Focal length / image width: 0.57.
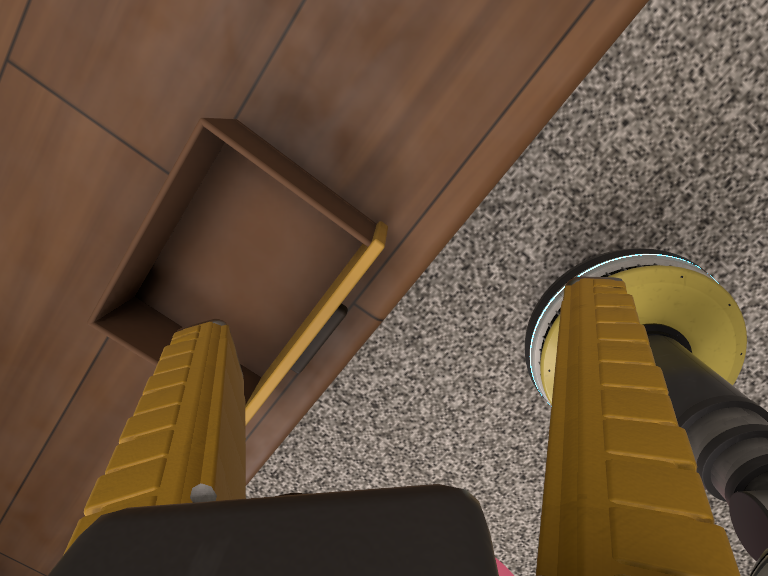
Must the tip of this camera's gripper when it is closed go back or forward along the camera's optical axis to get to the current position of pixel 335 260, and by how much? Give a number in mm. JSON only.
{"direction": "forward", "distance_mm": 155}

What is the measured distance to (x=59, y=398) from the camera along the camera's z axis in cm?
38.3

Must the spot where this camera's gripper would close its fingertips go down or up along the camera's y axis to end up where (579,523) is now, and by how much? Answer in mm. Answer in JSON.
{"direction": "down", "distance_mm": 17}

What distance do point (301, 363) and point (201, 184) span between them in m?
0.14

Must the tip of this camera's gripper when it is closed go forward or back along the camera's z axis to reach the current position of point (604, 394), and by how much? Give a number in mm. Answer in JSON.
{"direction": "back", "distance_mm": 78}

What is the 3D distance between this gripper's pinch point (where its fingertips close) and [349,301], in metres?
0.17

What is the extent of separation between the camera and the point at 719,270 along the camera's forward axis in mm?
1192

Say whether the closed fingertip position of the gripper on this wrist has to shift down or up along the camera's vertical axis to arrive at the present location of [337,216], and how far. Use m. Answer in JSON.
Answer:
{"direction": "up", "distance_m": 0.059}

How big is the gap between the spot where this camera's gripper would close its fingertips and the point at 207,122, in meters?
0.17

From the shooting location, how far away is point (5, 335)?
0.36m

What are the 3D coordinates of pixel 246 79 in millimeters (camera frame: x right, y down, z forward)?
(-90, -136, 290)

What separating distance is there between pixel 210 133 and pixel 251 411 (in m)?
0.18

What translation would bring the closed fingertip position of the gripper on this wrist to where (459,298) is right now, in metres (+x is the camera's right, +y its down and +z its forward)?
(0.208, 0.013, 1.084)

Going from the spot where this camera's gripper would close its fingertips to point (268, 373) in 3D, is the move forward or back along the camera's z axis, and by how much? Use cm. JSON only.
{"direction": "forward", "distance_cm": 15.4}

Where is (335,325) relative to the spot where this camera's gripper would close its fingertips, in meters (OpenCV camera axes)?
(-0.036, 0.008, 0.127)

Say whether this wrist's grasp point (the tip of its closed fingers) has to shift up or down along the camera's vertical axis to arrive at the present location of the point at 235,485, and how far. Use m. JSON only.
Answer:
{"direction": "down", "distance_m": 0.030}

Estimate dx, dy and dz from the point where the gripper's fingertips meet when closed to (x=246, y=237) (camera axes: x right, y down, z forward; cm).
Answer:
(-10.3, -5.3, 15.2)

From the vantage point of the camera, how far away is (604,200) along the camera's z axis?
1143 millimetres

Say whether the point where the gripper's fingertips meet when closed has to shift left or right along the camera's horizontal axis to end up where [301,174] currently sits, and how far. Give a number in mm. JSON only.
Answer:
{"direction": "left", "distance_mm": 58}

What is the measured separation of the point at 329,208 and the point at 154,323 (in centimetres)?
16.8
